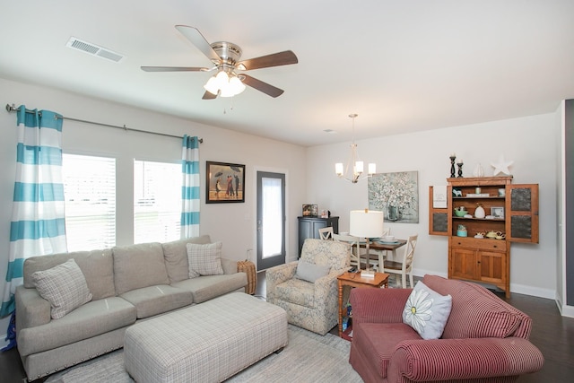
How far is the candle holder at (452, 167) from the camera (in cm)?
460.2
